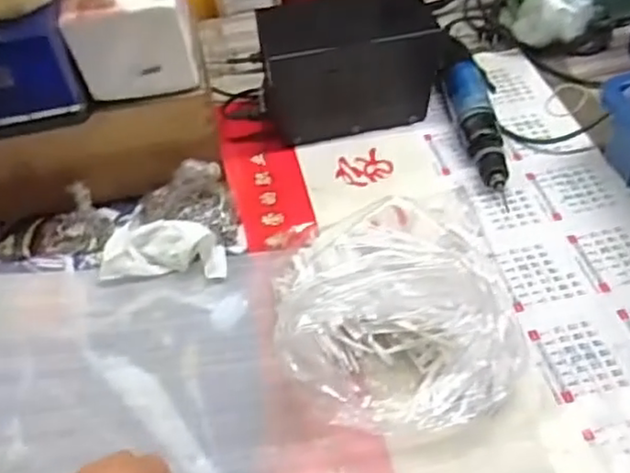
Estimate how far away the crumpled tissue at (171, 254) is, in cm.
53.2
